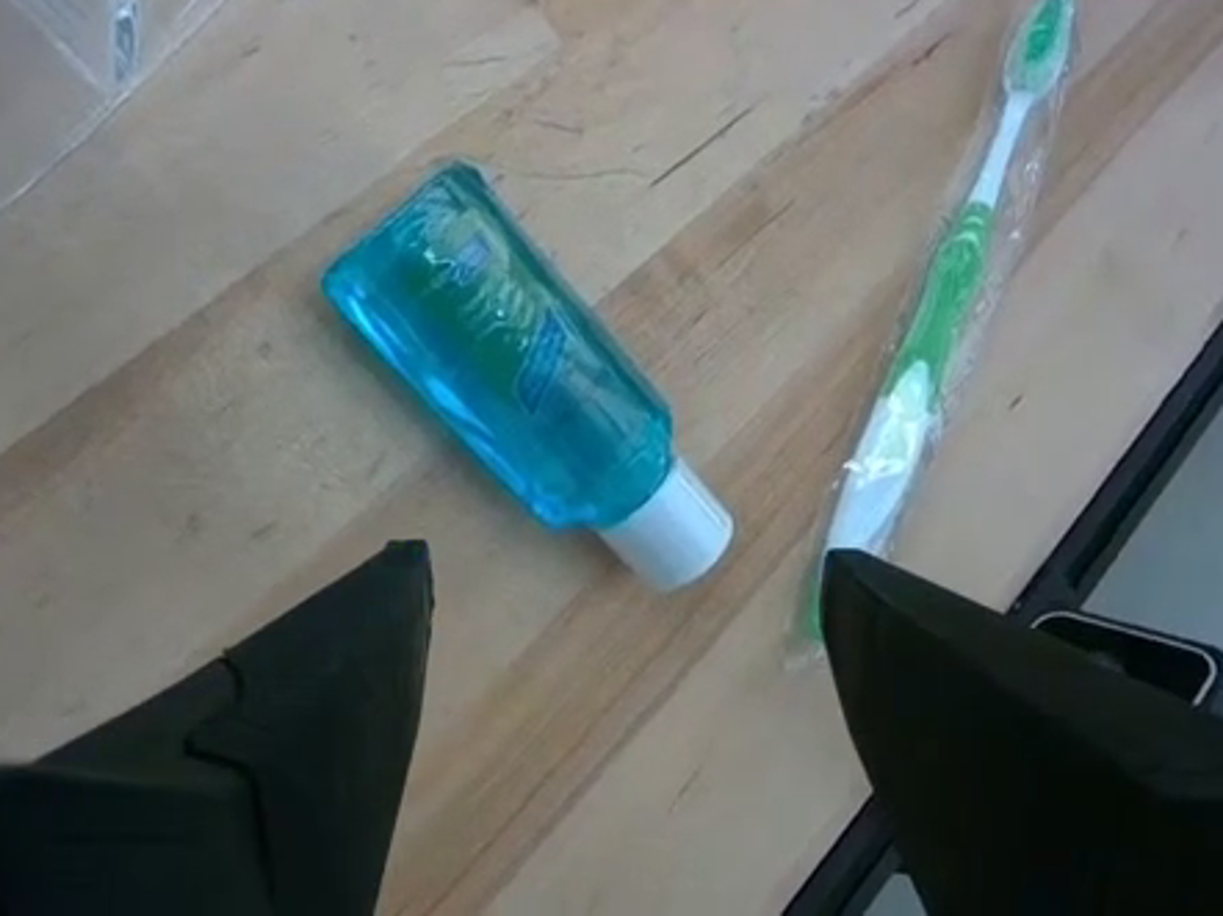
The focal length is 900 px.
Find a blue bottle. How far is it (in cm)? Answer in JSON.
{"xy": [518, 380], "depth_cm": 16.0}
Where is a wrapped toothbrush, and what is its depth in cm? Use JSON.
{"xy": [933, 366], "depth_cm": 21.5}
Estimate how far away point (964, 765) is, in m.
0.077
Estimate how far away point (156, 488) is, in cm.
15.3
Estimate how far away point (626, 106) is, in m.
0.192
